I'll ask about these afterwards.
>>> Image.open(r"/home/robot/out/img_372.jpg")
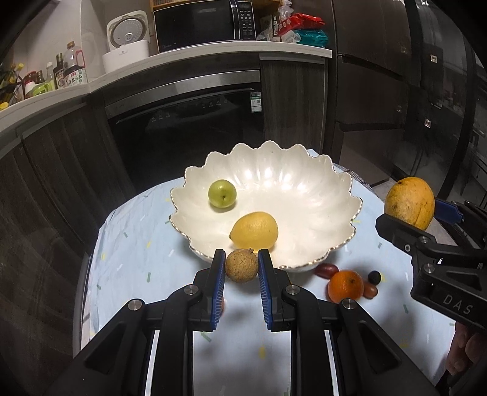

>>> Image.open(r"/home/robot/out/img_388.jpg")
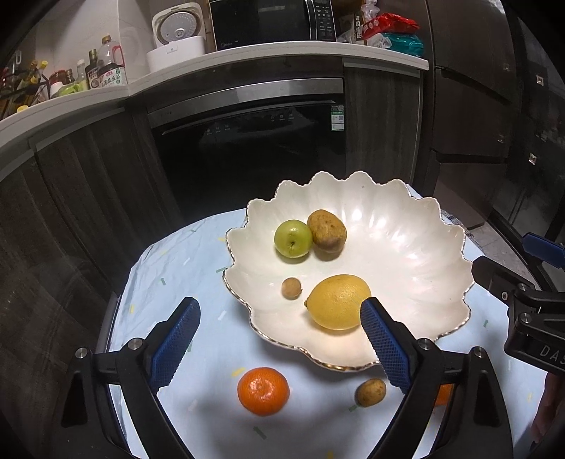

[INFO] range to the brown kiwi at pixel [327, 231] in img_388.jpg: 26.9 cm
